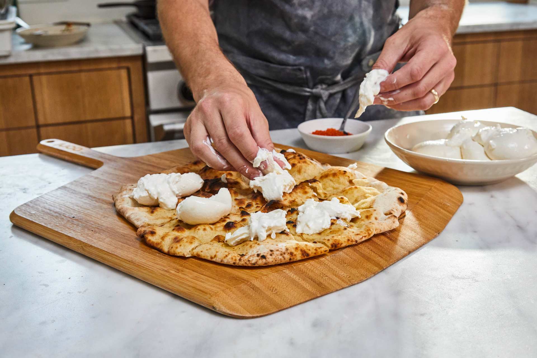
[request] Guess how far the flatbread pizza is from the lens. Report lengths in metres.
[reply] 0.900m
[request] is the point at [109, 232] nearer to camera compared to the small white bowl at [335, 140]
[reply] Yes
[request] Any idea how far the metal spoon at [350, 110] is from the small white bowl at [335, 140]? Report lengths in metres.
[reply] 0.046m
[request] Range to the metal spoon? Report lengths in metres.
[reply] 1.032m
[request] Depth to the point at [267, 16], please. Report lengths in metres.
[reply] 1.183m
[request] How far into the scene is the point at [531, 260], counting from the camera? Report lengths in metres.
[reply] 0.812m
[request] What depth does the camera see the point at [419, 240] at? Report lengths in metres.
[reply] 0.840m
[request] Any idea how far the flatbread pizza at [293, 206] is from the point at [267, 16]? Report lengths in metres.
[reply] 0.396m
